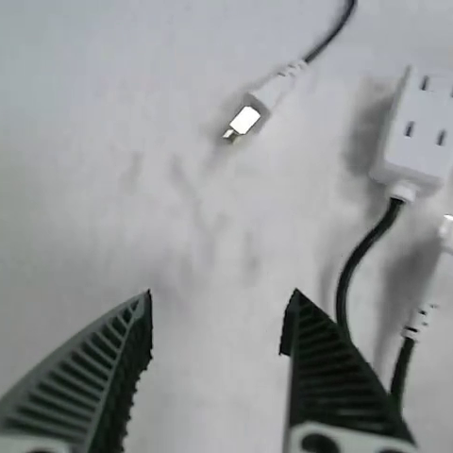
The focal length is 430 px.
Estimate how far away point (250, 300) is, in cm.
15.9
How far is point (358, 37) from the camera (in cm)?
18.0
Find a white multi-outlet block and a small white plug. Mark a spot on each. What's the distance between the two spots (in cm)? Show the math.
White multi-outlet block: pixel (427, 127), depth ≈ 15.1 cm
Small white plug: pixel (263, 99), depth ≈ 16.0 cm
Gap across the image ≈ 5.6 cm
Depth gap = 16.0 − 15.1 = 0.9 cm
Distance = √(gap across the image² + depth gap²) = √(5.6² + 0.9²) = 5.7 cm
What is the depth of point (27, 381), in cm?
9.0
